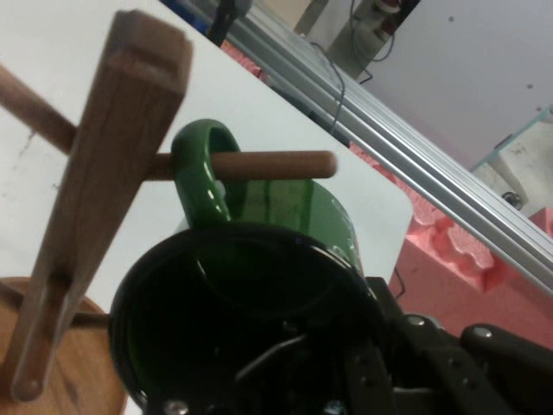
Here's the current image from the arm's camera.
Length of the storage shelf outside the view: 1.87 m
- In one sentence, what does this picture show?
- It shows a close view of a green mug at a wooden peg stand, with black gripper parts beside it.
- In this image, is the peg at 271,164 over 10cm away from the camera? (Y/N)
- Y
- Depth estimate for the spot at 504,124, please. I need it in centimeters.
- Maybe 99.0cm.
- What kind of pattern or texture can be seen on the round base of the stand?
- Wood grain
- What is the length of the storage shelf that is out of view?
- The storage shelf is 1.87 m long.
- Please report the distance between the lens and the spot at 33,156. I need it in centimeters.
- 47.3cm from the camera.
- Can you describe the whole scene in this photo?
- A shiny green mug is close to the camera, with a wooden peg from a stand passing through its handle. Black gripper parts are at the lower right, and the stand is on a white surface. Beyond it are a silver metal rail and some pink molded material.
